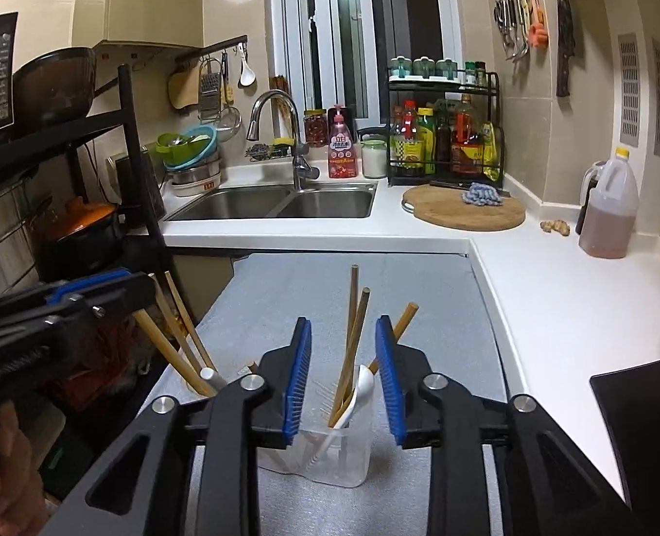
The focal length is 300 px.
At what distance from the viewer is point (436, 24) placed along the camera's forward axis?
0.824m

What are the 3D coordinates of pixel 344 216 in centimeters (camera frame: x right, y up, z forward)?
(4.8, 17.4, 98.8)

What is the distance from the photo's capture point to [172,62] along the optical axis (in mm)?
1006

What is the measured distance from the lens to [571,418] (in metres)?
0.210

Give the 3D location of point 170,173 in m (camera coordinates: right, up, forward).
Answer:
(-0.651, 0.376, 1.044)

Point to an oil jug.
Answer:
[607,214]

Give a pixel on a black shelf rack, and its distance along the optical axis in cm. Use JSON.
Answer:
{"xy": [132, 141], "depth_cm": 59.3}

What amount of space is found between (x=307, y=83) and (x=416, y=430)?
1349 mm

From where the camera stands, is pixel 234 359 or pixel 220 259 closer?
pixel 234 359

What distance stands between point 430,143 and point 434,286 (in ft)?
1.982

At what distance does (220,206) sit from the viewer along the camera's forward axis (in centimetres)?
102.3

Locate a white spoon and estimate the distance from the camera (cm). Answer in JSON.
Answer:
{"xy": [359, 391], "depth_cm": 18.2}

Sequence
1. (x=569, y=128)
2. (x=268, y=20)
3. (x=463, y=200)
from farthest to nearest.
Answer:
1. (x=268, y=20)
2. (x=463, y=200)
3. (x=569, y=128)

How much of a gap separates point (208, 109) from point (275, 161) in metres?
0.402

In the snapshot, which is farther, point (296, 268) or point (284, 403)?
point (296, 268)

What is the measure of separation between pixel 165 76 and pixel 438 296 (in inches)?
56.14

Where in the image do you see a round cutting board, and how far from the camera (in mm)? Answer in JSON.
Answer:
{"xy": [463, 214], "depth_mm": 667}

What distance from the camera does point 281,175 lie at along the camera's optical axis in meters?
1.192

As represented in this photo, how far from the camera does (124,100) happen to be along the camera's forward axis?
1.732 feet

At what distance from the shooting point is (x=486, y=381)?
13.19 inches

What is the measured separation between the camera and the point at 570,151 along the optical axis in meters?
0.510
